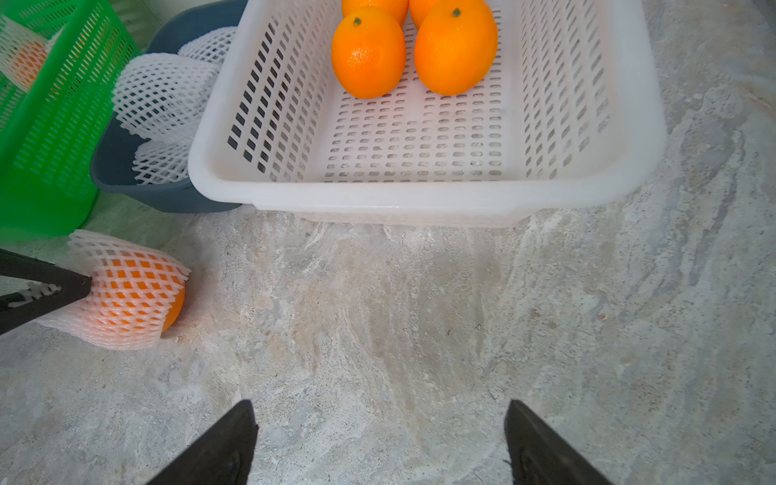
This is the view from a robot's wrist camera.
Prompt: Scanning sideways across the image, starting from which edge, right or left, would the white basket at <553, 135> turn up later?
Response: left

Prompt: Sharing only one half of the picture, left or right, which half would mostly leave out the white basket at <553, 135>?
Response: left

